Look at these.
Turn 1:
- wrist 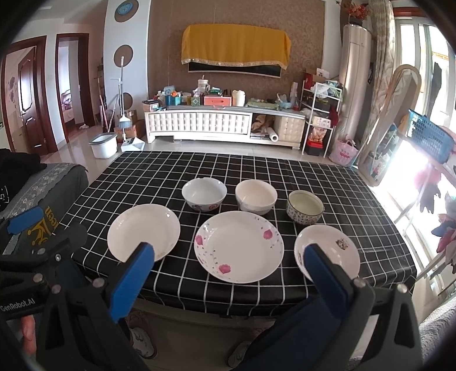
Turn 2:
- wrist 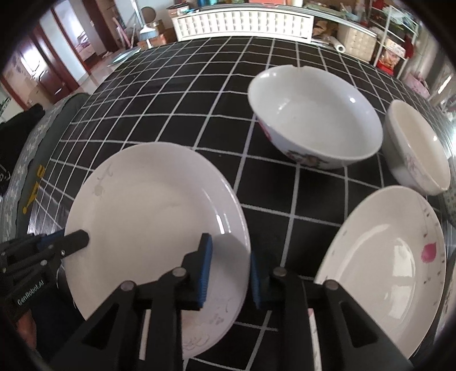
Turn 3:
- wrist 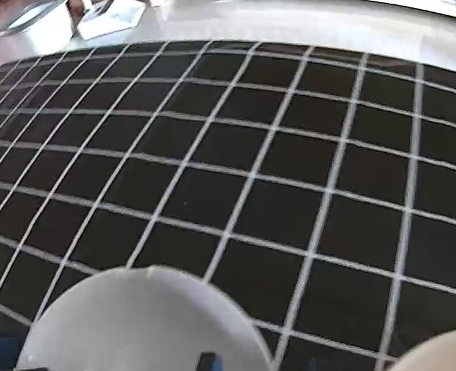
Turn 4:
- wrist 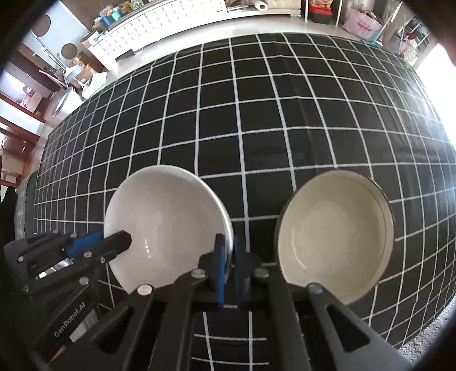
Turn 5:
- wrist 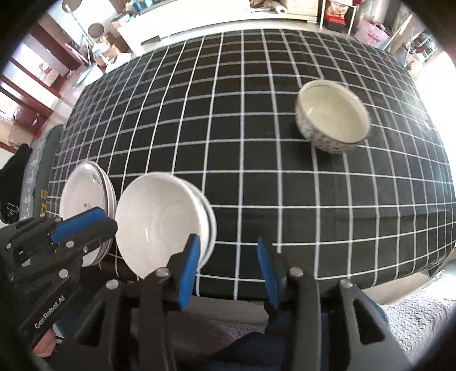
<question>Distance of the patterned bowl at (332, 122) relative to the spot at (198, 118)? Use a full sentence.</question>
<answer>The distance from the spot at (198, 118) to the patterned bowl at (332, 122) is 19 cm.</answer>
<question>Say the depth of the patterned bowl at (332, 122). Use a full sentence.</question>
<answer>The range from the camera to the patterned bowl at (332, 122) is 18 cm.</answer>
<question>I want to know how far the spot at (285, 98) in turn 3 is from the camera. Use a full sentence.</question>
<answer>Relative to the camera, the spot at (285, 98) in turn 3 sits at a depth of 28 cm.</answer>
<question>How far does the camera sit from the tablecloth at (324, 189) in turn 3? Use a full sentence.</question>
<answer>The estimated depth of the tablecloth at (324, 189) in turn 3 from the camera is 22 cm.</answer>
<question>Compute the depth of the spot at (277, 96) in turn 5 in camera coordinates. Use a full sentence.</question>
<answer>As far as I can tell, the spot at (277, 96) in turn 5 is 23 cm from the camera.</answer>
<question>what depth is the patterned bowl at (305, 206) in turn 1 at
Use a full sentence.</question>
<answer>The patterned bowl at (305, 206) in turn 1 sits 43 cm from the camera.</answer>
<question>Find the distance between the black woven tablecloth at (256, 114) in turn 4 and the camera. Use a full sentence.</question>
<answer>As far as I can tell, the black woven tablecloth at (256, 114) in turn 4 is 18 cm from the camera.</answer>
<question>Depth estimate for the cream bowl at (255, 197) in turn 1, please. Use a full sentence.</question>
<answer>Along the camera's viewing axis, the cream bowl at (255, 197) in turn 1 is 47 cm out.</answer>
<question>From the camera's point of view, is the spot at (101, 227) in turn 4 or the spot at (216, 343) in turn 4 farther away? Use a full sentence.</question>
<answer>Out of the spot at (216, 343) in turn 4 and the spot at (101, 227) in turn 4, the one further from the camera is the spot at (101, 227) in turn 4.</answer>
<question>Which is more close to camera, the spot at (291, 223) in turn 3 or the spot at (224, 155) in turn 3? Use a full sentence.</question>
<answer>Of the two, the spot at (291, 223) in turn 3 and the spot at (224, 155) in turn 3, the one nearest the camera is the spot at (291, 223) in turn 3.</answer>
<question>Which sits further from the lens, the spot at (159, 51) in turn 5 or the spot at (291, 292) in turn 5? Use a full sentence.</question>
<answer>Given the spot at (291, 292) in turn 5 and the spot at (159, 51) in turn 5, the farther one from the lens is the spot at (159, 51) in turn 5.</answer>
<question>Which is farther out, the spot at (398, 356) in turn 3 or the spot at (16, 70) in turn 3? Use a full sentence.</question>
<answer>When the spot at (398, 356) in turn 3 and the spot at (16, 70) in turn 3 are compared by camera distance, the farther is the spot at (16, 70) in turn 3.</answer>
